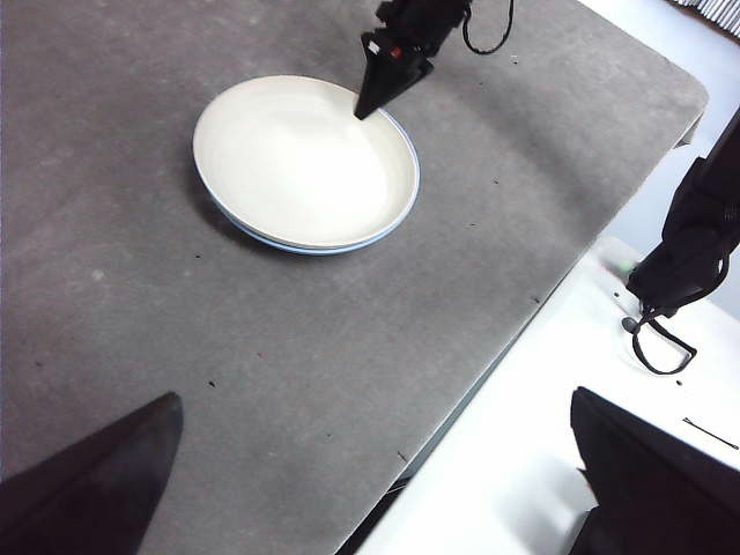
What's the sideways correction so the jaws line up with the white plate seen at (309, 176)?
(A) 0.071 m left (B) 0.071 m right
(A)
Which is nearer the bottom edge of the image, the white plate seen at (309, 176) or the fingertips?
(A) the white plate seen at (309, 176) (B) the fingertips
(B)
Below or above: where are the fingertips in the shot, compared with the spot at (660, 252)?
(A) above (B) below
(B)
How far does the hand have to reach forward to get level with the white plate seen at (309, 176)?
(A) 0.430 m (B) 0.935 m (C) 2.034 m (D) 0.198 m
(A)
